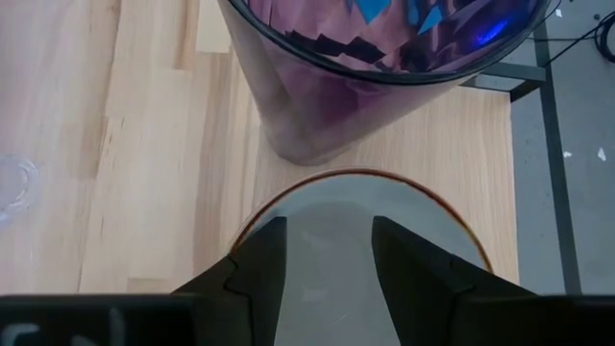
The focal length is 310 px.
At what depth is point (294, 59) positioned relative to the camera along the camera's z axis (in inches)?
2.57

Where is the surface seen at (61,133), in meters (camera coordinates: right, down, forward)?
(-0.273, -0.048, 0.347)

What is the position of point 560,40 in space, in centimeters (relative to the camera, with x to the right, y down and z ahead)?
(120.8, -63.3, 145.5)

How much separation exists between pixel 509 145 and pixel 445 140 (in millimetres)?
52

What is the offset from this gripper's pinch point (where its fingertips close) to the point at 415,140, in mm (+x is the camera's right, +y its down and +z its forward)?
(74, -45, 128)

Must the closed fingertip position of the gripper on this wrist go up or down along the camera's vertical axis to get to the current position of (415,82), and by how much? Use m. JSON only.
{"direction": "up", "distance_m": 0.038}

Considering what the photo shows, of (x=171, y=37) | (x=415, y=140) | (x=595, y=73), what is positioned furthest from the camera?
(x=595, y=73)

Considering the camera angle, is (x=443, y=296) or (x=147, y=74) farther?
(x=147, y=74)

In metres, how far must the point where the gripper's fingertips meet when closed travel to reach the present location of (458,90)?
0.200

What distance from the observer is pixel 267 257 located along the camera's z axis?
0.074 m

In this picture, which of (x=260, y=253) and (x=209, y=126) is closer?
(x=260, y=253)

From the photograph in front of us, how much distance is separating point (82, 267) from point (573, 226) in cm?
165.8

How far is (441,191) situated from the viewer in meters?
0.233

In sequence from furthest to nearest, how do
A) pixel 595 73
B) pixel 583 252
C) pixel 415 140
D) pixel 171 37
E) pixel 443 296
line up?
pixel 595 73 → pixel 583 252 → pixel 171 37 → pixel 415 140 → pixel 443 296

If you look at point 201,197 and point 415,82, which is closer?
point 415,82

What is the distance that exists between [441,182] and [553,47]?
1.724 metres

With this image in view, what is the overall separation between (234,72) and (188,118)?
0.080m

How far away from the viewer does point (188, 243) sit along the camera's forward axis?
0.344m

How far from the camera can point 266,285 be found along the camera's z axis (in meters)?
0.070

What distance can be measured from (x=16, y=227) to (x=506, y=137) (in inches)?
18.74

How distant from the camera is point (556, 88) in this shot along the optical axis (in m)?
1.397

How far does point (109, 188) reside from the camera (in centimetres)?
34.3

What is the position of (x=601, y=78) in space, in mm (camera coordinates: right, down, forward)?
(1379, -451, 1438)

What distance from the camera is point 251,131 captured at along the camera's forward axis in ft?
1.227

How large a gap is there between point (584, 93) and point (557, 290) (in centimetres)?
89.5

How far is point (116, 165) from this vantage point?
348 mm

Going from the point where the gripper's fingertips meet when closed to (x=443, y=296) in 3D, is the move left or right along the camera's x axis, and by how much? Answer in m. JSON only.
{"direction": "right", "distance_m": 0.019}
